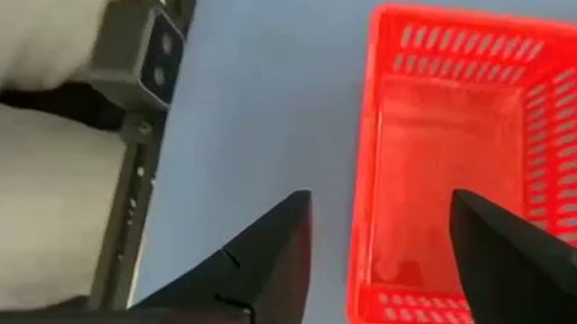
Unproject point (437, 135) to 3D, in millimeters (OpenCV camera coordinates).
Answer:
(86, -15, 257)

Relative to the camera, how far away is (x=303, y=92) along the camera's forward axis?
0.894 feet

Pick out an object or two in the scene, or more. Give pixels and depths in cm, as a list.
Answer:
- loose red basket [474, 169]: 25.1 cm

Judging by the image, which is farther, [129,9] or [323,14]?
[323,14]

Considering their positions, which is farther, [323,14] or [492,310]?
[323,14]

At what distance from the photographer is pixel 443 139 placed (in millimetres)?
256

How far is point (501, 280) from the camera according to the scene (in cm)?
7.8

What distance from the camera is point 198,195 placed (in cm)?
26.1

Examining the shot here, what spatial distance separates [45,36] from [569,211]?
0.335 m

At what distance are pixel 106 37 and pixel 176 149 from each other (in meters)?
0.068

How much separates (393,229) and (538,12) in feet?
0.561

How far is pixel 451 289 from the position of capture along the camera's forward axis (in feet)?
0.784

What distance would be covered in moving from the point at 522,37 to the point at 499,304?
188 mm

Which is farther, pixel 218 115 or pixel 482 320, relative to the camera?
pixel 218 115

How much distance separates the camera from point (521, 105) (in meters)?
0.255

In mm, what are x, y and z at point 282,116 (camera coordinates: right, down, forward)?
(-3, -26, 269)

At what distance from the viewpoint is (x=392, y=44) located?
0.242m

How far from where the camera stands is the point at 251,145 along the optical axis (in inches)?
10.46
